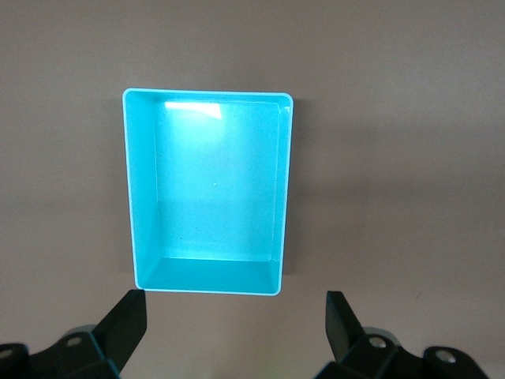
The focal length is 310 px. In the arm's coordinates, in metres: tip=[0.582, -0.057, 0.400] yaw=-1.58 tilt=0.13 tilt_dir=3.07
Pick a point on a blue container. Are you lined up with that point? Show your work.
Blue container: pixel (207, 153)
Spot straight below the gripper: (250, 178)
Offset right in the picture ≈ -0.076 m
Offset up in the picture ≈ 0.047 m
Picture right, in the arm's axes = (cos(yaw), sin(yaw)) = (cos(-1.58), sin(-1.58)) = (-0.009, -1.000)
Picture up, in the arm's axes = (-sin(yaw), cos(yaw)) = (1.000, -0.009)
Move = offset right × picture right + offset up × picture up = -0.076 × (-0.009, -1.000) + 0.047 × (1.000, -0.009) = (0.048, 0.076) m
Target = tip + move = (0.582, -0.057) + (0.048, 0.076) = (0.630, 0.019) m
Distance to move = √(0.048² + 0.076²) = 0.090 m
Lined up (within 0.02 m)? 0.090 ≥ 0.02, so no
